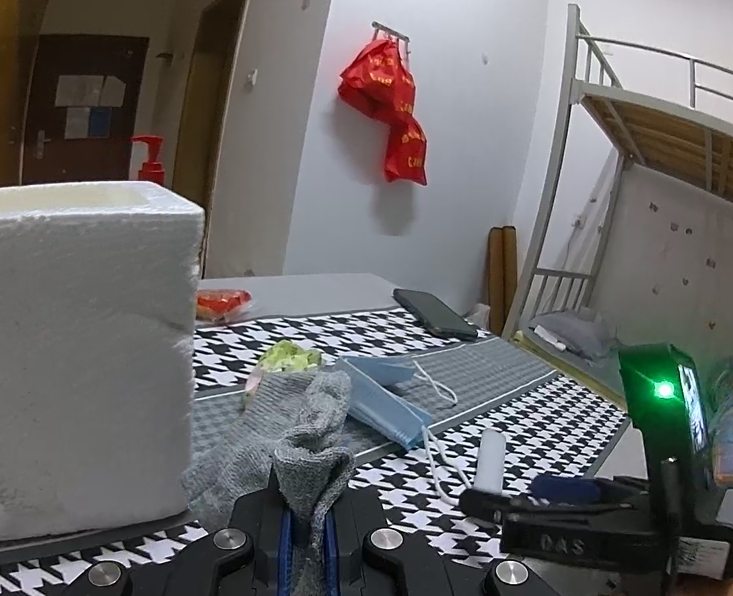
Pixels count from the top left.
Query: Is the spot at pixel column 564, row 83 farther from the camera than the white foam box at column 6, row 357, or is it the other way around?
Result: The spot at pixel column 564, row 83 lies farther out.
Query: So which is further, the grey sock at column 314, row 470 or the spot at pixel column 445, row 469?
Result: The spot at pixel column 445, row 469 is more distant.
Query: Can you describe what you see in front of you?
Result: My gripper is holding a grey knitted item over a table with a patterned cloth, a white foam box, a face mask and a phone, in a room with a metal bunk bed and a bag hanging on the wall.
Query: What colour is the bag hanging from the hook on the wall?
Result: The hanging bag is red with yellow markings.
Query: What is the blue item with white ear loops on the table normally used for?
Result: Covering the nose and mouth
